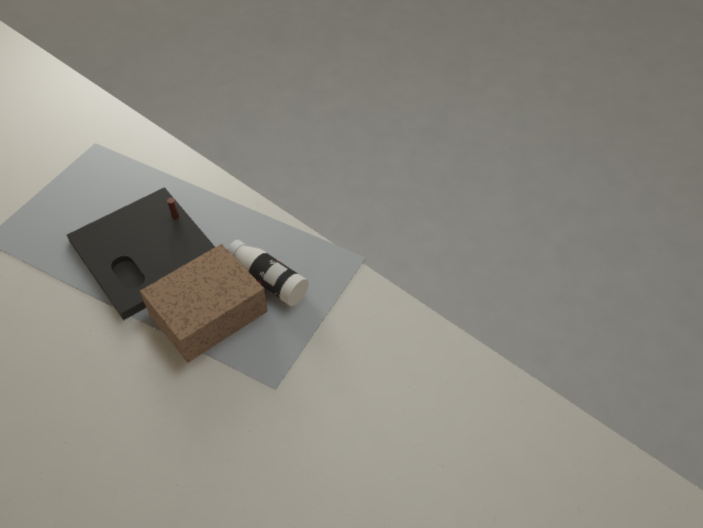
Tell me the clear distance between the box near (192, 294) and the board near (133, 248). 0.7 centimeters.
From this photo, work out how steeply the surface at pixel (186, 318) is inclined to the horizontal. 0 degrees.
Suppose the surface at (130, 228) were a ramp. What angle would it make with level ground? 0 degrees.
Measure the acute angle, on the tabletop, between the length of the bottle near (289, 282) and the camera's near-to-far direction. 52 degrees.
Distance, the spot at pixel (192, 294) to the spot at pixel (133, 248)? 15.9 centimeters.
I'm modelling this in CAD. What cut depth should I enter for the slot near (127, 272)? 1.2 centimeters.
